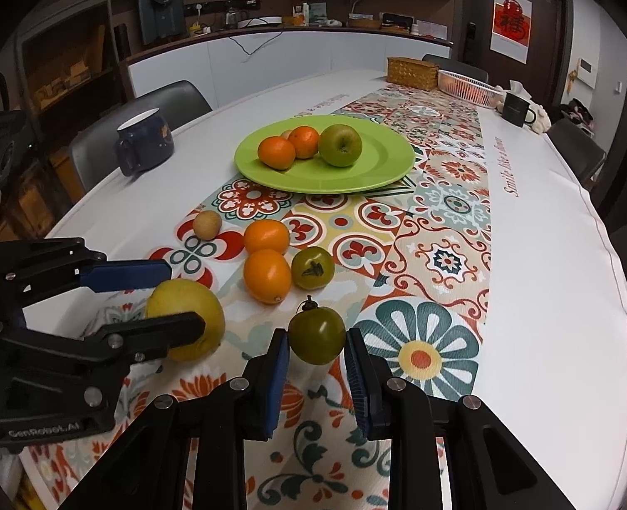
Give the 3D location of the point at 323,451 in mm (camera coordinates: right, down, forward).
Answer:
(5, 107, 110)

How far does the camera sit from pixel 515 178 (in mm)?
301

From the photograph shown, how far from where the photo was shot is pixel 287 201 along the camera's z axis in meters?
0.251

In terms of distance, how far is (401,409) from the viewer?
6.4 cm

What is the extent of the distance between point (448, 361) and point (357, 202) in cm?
16.6

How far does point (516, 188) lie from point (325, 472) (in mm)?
404

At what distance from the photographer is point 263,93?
0.600 m

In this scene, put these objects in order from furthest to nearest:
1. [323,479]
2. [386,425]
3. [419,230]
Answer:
[419,230], [323,479], [386,425]

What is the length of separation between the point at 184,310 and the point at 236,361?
0.157 ft

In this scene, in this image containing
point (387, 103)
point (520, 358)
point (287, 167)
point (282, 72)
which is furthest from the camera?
point (282, 72)

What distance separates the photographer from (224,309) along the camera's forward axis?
6.80 inches

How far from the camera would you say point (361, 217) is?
0.231 metres

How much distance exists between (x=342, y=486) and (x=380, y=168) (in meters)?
0.283

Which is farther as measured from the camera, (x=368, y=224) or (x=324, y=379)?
(x=368, y=224)

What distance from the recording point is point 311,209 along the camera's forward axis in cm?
24.2

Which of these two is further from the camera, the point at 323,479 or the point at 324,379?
the point at 324,379

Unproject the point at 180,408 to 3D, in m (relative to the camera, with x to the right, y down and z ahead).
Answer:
(-0.045, 0.050, 0.066)

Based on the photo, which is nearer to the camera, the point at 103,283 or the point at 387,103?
the point at 103,283

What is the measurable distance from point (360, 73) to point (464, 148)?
751mm

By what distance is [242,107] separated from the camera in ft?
1.694

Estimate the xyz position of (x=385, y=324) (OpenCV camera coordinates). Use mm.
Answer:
(48, 46, 161)

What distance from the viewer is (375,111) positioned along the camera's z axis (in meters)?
0.453

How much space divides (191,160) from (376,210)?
281 millimetres
